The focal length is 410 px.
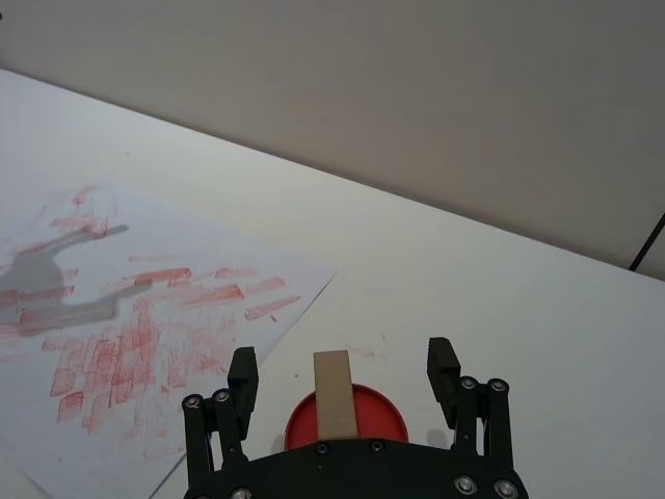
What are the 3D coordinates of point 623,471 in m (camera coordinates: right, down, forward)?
(0.159, 0.120, 0.220)

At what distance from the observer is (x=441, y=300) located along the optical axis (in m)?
0.311

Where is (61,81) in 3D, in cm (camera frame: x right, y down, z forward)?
(-41.9, -26.4, 63.5)

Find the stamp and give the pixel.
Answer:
(334,392)

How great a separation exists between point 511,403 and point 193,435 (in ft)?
0.646

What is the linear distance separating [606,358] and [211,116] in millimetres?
471

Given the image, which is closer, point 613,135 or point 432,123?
point 613,135

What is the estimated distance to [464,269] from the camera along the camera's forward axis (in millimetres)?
334

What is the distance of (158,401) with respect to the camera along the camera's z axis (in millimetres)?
240

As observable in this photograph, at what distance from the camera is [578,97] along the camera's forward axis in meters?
0.288

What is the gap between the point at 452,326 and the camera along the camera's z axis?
0.962 ft

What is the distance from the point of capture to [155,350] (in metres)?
0.267

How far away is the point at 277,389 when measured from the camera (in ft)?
0.823

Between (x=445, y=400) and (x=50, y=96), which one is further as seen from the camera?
(x=50, y=96)

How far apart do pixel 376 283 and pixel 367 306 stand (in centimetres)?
2.5

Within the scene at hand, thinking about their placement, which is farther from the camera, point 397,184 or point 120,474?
point 397,184

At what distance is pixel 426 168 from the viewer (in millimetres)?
388

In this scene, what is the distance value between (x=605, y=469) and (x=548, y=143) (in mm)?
225
